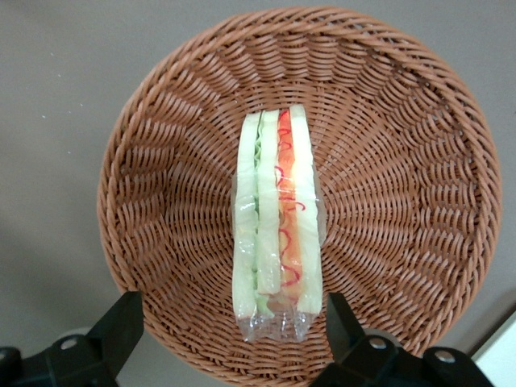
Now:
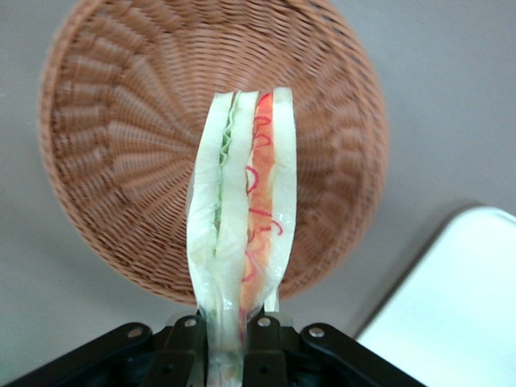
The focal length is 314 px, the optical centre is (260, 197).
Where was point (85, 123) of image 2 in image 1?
[152, 165]
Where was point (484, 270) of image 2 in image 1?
out of view
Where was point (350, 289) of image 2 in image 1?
hidden
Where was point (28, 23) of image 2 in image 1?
[99, 46]
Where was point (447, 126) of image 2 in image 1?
out of view
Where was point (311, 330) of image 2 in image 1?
on the gripper
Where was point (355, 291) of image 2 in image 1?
hidden
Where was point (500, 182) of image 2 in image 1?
out of view
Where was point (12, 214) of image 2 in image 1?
[18, 253]
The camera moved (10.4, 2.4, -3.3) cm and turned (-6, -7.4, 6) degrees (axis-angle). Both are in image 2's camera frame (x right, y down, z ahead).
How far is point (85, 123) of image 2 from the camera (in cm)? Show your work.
In image 1: (152, 165)
Lens distortion: small
With the camera's turn undone = (152, 165) rotated by (6, 7.4, -6) degrees = (190, 142)
Shift in x = 190 - 85 = 105 px
Pixels from centre = 190 - 260 = -70 px
Depth = (focal length * move right - pixels from centre * move ahead) / shift = (314 * 10.4 - (-70) * (-3.3)) / 105 = (3265.6 - 231) / 105 = 3034.6 / 105 = 28.9 cm
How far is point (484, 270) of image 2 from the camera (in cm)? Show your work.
In image 1: out of view, so can't triangulate
Estimated depth ≈ 30.9 cm
